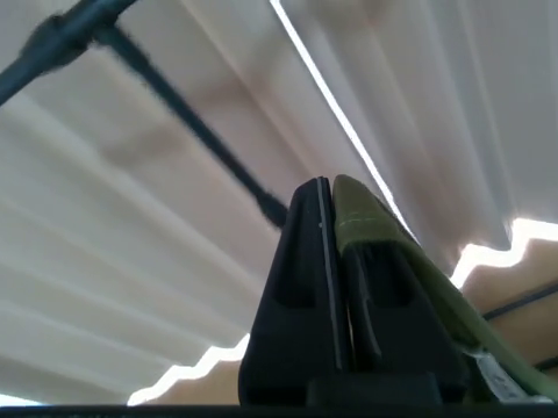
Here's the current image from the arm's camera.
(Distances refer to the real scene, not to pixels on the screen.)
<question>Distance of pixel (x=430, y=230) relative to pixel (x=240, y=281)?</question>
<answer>52.5 centimeters</answer>
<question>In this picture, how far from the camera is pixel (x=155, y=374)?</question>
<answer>142.6 centimeters</answer>
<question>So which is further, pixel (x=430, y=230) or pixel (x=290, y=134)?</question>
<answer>pixel (x=430, y=230)</answer>
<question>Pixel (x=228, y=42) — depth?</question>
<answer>59.4 centimeters</answer>
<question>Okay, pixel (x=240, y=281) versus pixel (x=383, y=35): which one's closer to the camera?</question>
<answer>pixel (x=383, y=35)</answer>
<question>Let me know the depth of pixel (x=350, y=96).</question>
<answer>64.9 centimeters</answer>
